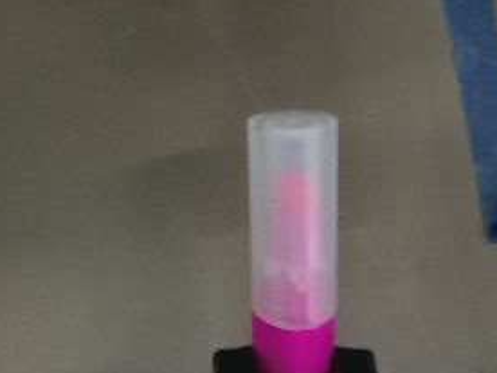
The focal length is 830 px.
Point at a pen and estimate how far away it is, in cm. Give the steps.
Position in the image: (292, 159)
Opposite edges: (253, 320), (334, 320)
Size in pixels = 334 − 253 = 81 px
Real size ≈ 1.4 cm
Depth = focal length × real size ÷ size in pixels = 830 × 1.4 ÷ 81 = 14.3 cm
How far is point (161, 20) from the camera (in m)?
0.166
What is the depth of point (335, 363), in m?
0.145
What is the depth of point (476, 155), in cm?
17.2
